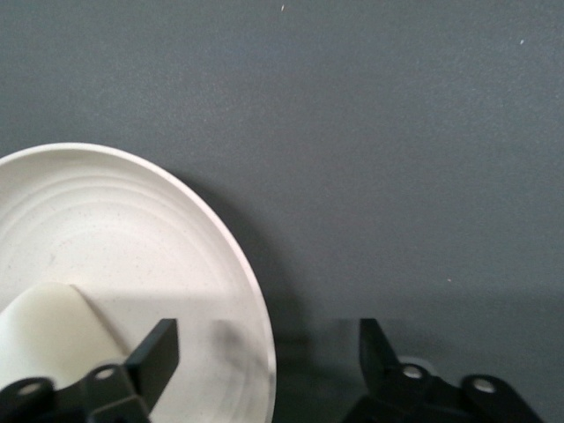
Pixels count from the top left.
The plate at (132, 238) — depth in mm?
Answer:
174 mm
